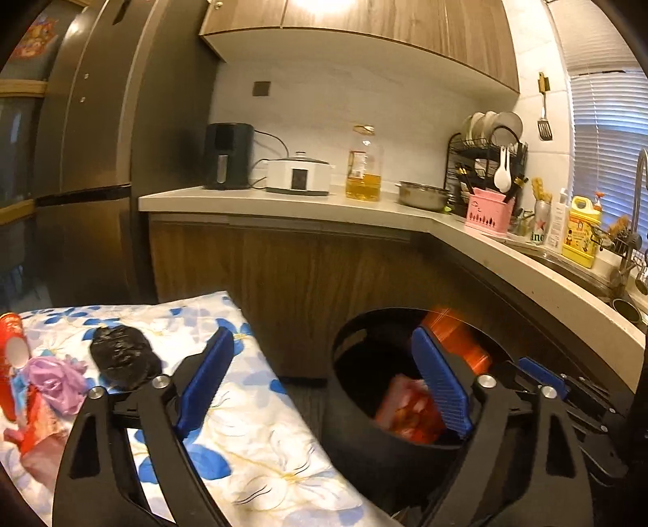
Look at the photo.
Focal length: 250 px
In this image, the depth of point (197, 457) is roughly 154 mm.
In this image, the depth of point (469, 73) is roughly 757 mm.
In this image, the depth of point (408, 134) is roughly 1140 mm.
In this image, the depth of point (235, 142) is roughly 938 mm.
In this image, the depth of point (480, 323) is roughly 471 mm.
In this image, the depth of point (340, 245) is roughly 765 mm.
